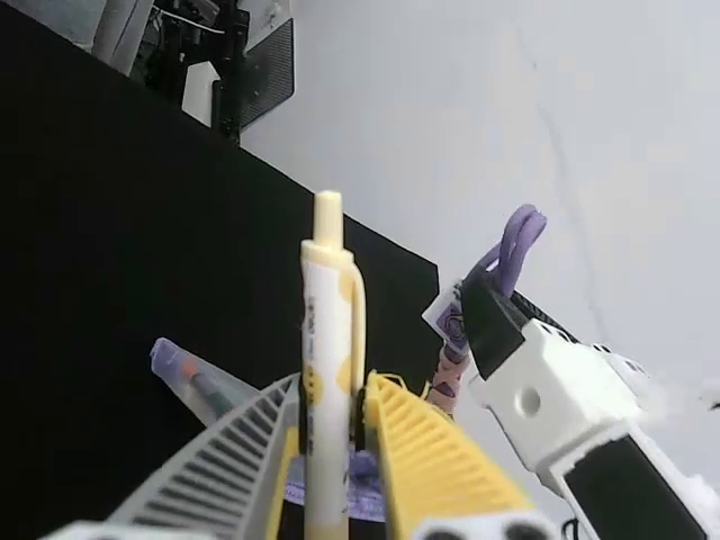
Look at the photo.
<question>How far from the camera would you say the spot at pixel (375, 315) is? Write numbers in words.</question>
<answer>Six hundred forty-nine millimetres</answer>
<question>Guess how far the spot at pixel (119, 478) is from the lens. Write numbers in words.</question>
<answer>Three hundred fifty-three millimetres</answer>
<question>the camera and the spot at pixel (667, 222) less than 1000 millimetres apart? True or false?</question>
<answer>True</answer>
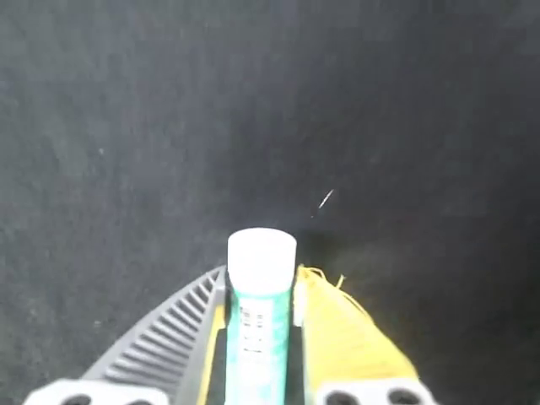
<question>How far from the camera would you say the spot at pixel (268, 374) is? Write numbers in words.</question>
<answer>One hundred thirty millimetres</answer>
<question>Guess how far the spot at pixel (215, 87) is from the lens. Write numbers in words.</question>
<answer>One hundred thirty-nine millimetres</answer>
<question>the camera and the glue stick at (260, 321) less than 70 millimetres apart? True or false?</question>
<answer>False</answer>
